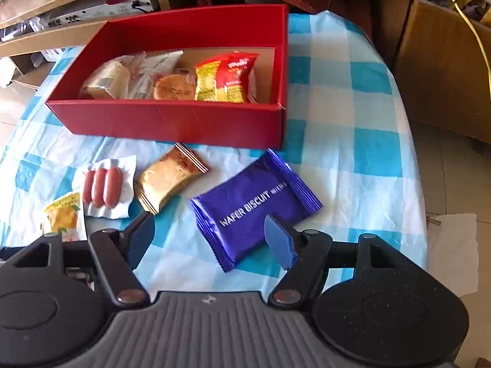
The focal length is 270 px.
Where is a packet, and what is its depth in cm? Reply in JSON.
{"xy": [252, 208], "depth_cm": 22.9}
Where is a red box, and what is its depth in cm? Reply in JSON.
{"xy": [177, 122], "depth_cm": 25.8}
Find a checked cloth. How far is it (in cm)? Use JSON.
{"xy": [341, 107], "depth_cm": 27.4}
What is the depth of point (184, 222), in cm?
24.9
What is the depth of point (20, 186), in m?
0.313
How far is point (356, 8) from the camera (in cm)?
40.6
